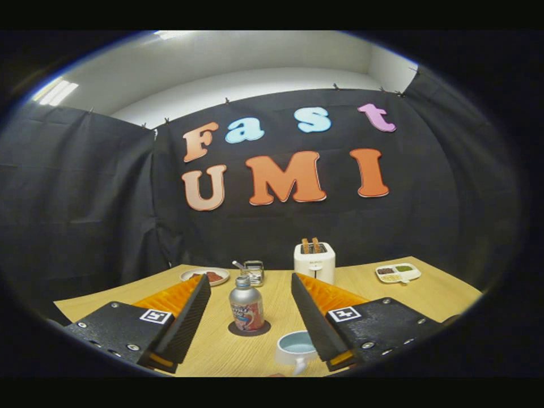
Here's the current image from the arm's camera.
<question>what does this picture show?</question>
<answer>it's a fisheye view of a wooden table with a few kitchen things on it, a two-jaw gripper in front and colorful letters on a dark curtain behind.</answer>
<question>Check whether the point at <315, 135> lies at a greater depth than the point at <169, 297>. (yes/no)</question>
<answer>Yes.</answer>
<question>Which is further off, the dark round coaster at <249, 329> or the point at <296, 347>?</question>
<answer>The dark round coaster.</answer>
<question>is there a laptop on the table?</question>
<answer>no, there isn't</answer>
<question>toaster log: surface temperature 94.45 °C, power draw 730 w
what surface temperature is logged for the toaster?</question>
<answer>94.45 °c</answer>
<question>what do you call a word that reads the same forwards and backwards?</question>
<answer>it's called a palindrome.</answer>
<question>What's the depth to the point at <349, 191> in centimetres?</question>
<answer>80.3 centimeters.</answer>
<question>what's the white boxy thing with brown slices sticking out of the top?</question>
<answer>it's a toaster with bread in it.</answer>
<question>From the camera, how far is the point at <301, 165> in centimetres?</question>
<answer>84.4 centimeters.</answer>
